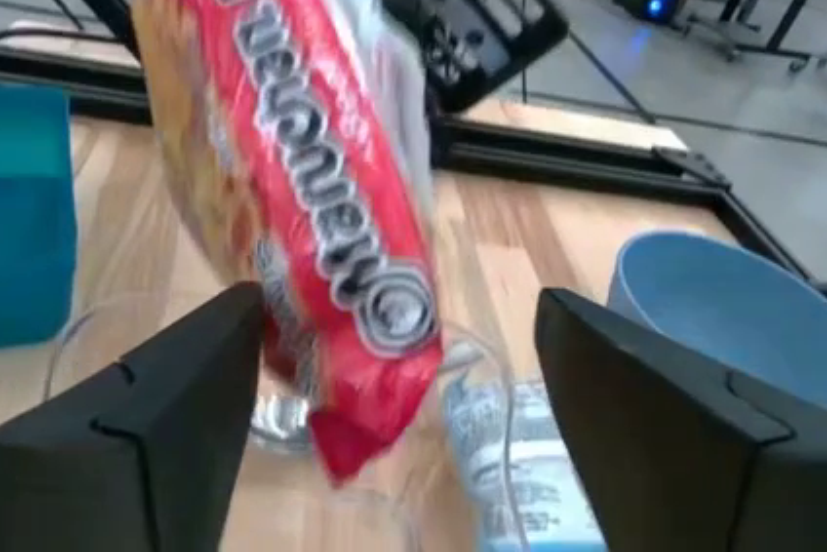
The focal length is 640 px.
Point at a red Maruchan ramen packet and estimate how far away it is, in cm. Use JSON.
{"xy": [285, 73], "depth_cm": 10.4}
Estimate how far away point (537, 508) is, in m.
0.278
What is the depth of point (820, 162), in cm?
321.3
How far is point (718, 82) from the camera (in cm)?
397.6
